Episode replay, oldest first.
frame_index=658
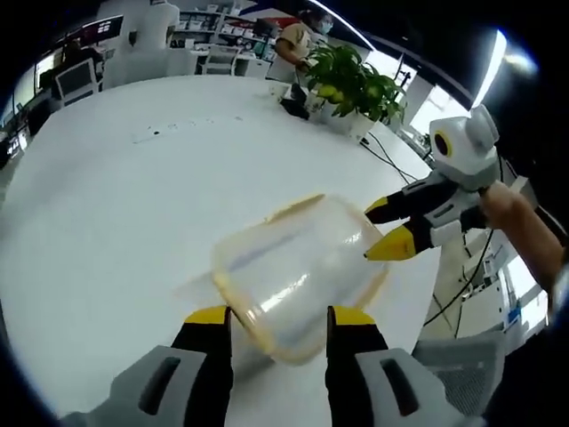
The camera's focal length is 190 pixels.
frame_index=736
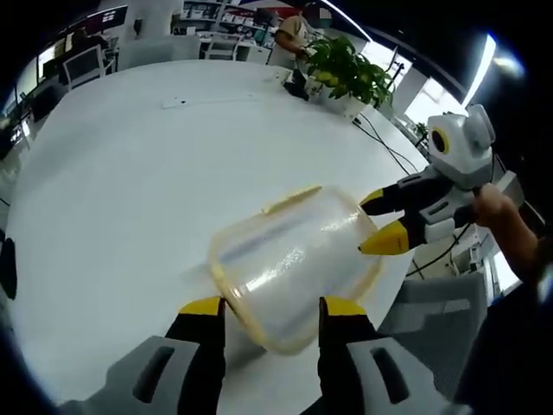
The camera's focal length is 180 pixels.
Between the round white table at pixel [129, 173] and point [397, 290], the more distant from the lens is point [397, 290].
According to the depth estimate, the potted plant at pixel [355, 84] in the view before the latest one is 441 millimeters from the camera.
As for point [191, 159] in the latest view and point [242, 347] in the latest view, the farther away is point [191, 159] in the latest view.
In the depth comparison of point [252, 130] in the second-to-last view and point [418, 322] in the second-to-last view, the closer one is point [418, 322] in the second-to-last view.
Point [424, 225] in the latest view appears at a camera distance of 115 millimeters.
